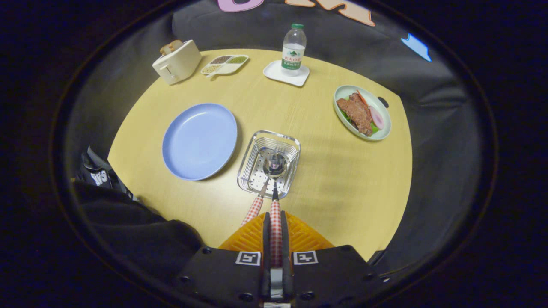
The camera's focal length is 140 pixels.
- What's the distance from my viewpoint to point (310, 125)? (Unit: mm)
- 319 mm
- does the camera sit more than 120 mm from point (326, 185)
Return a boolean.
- true
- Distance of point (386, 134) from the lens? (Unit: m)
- 0.291 m
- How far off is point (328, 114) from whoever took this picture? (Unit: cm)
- 33.0 cm
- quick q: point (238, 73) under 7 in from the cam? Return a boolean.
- false
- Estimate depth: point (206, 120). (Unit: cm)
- 30.8 cm
